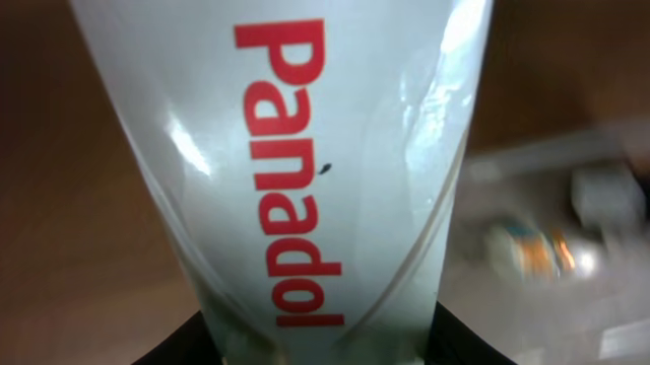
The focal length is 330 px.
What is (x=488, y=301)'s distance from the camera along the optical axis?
1.012 feet

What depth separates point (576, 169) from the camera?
0.32 meters

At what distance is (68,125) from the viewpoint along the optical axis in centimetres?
30.0

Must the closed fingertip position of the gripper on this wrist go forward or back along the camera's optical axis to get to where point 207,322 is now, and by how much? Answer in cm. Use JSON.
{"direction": "back", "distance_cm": 2.7}

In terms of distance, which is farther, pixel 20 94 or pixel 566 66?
pixel 566 66

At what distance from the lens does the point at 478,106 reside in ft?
1.04

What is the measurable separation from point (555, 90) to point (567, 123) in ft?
0.11

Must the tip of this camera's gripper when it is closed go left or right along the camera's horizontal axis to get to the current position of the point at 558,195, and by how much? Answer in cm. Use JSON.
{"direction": "right", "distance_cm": 22.5}

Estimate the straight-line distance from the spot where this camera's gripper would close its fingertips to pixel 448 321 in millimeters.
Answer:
38

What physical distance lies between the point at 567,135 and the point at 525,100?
0.05 meters

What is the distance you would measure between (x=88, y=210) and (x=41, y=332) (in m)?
0.11

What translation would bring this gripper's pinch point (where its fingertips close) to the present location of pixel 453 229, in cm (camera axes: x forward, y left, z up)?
(21.4, -12.0, -1.0)

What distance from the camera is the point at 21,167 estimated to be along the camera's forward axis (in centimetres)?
29.6

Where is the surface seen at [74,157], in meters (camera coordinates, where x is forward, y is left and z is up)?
(0.298, 0.230, 0.024)

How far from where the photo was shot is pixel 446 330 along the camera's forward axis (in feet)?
0.22

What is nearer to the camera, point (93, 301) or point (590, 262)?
point (93, 301)

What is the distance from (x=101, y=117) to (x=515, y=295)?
422 mm

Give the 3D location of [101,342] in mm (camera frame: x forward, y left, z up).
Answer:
(290, 201, -142)

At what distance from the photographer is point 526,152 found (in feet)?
1.04

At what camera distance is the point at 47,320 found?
0.29 m

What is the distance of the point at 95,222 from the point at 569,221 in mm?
444

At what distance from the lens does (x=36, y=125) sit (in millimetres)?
299

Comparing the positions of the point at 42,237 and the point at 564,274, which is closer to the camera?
the point at 42,237

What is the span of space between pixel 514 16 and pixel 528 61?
47 millimetres

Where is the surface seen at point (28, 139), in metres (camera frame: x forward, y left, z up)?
(0.298, 0.272, 0.040)
